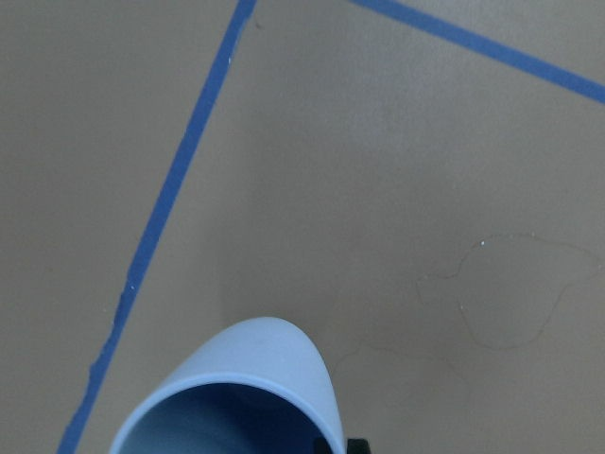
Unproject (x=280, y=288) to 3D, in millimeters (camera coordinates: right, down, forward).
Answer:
(-13, 36, 251)

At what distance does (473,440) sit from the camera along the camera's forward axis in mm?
253

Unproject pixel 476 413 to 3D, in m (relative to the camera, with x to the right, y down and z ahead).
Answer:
(0.101, 0.110, 0.253)

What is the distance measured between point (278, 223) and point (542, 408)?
0.19m

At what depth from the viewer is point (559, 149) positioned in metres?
0.25

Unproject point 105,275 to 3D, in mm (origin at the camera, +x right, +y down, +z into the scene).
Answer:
(-113, 29, 250)

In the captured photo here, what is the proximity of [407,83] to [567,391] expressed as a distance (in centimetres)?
20.2

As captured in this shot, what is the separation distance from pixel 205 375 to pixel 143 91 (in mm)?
179

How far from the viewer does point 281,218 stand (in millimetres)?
251

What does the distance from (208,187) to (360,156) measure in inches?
3.51

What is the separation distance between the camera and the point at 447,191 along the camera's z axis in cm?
25.2

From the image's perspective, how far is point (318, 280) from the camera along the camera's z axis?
251 millimetres

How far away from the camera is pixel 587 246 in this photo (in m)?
0.25

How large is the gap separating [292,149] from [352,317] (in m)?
0.10

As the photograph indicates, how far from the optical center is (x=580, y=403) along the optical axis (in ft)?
0.83

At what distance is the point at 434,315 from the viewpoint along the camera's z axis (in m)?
0.25

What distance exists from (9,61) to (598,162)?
345mm

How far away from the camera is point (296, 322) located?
0.825ft
